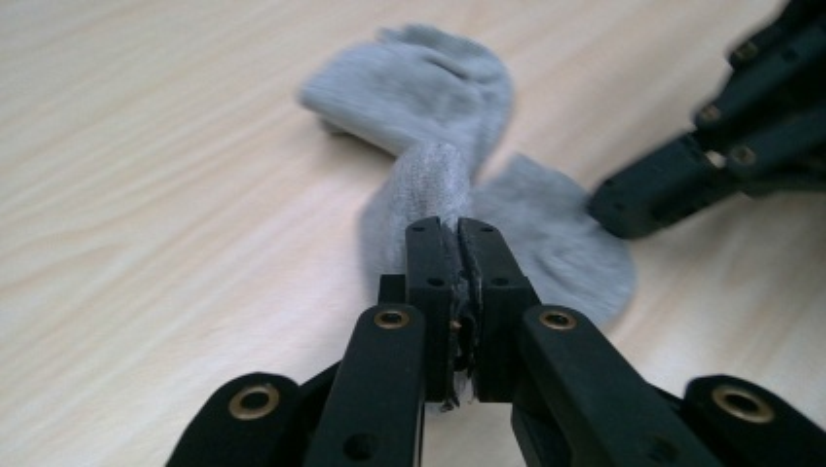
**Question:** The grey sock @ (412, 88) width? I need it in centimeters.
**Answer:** 8 centimeters

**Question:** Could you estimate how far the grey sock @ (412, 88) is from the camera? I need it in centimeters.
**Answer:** 17 centimeters

